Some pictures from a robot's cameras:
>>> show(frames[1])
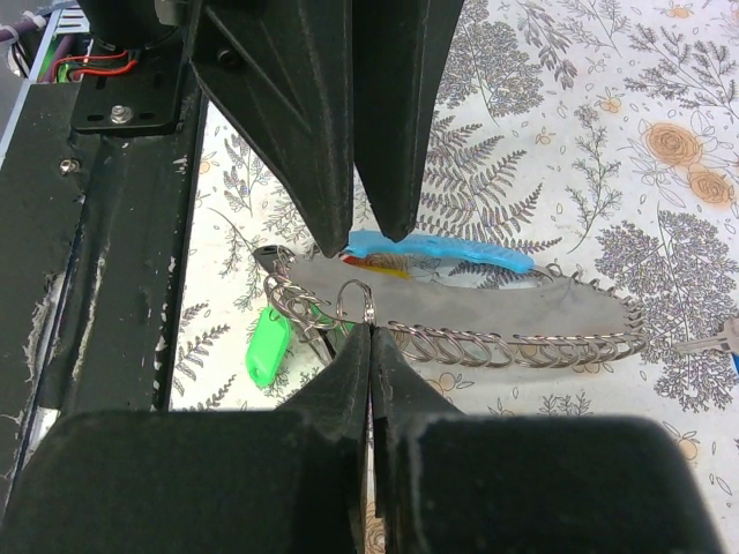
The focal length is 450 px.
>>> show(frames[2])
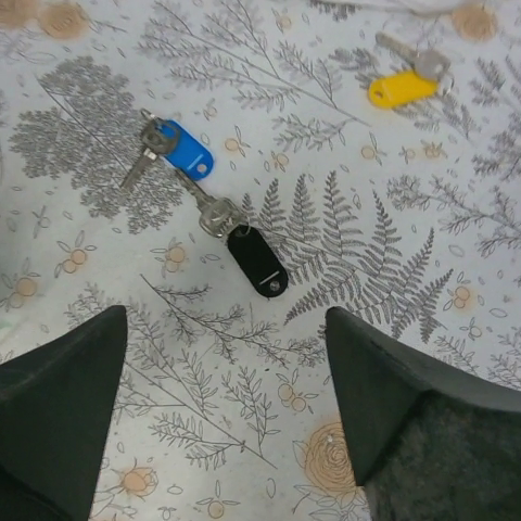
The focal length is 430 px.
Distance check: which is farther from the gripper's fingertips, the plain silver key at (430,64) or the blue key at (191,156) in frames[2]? plain silver key
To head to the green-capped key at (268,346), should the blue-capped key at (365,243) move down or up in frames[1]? down
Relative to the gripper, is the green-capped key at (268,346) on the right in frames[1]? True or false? false
